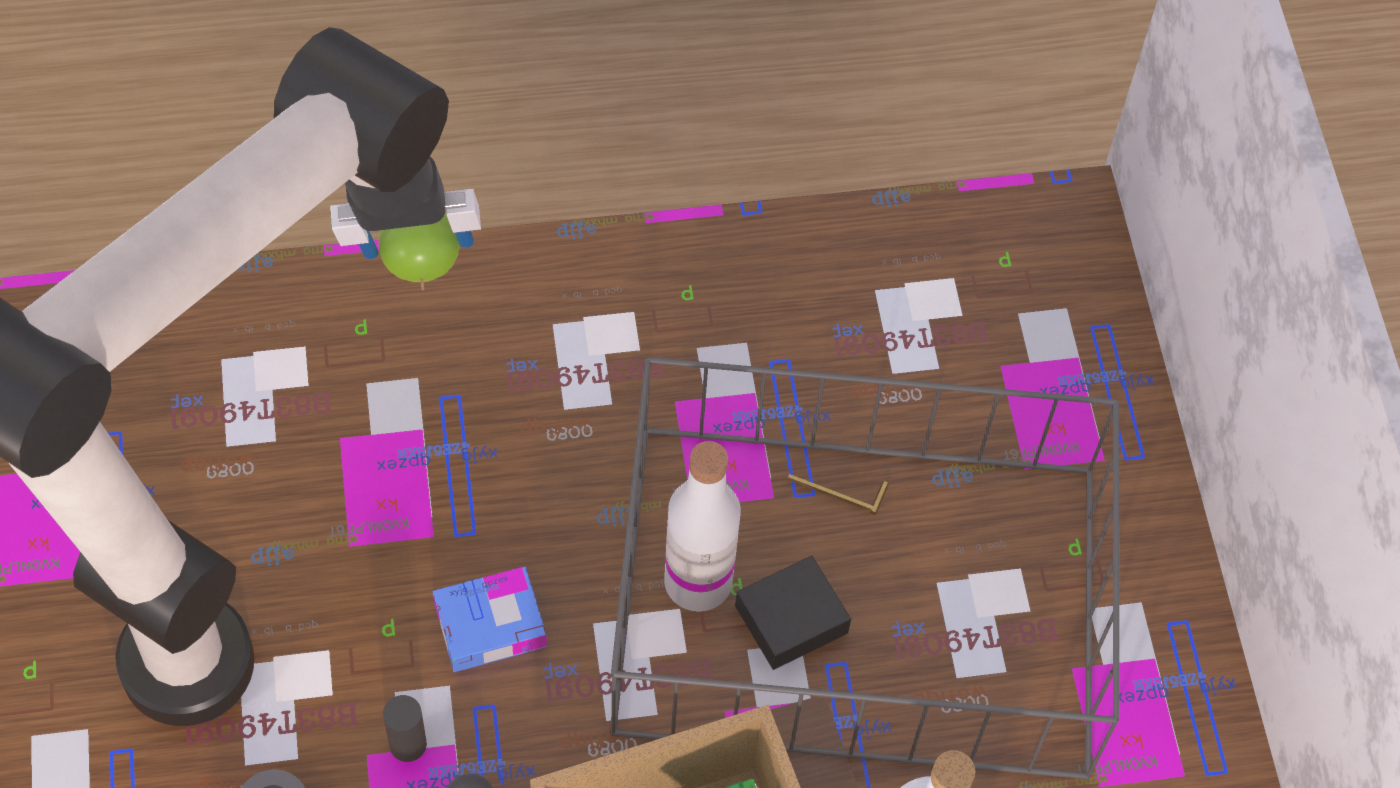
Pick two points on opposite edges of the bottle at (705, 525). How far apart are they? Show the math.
Physical size ≈ 5.8 cm
Opposite edges: (667, 523), (738, 528)
Size in pixels = sqrt((738 - 667)^2 + (528 - 523)^2) = 71 px
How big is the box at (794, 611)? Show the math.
Physical size ≈ 8.0 cm
Opposite edges: (751, 633), (833, 592)
Size in pixels = sqrt((833 - 751)^2 + (633 - 592)^2) = 92 px
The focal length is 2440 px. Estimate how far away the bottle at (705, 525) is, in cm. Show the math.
Distance from the camera = focal length * physical size / size in pixels = 2440 * 5.8 / 71 = 199.3 cm
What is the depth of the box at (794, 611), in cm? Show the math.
Distance from the camera = focal length * physical size / size in pixels = 2440 * 8.0 / 92 = 212.2 cm
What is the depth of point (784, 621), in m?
2.09
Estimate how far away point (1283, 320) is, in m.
1.94
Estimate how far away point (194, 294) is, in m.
1.64
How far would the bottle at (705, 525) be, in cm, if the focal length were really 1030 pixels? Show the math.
Distance from the camera = focal length * physical size / size in pixels = 1030 * 5.8 / 71 = 84.1 cm
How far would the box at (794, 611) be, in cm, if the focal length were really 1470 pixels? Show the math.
Distance from the camera = focal length * physical size / size in pixels = 1470 * 8.0 / 92 = 127.8 cm
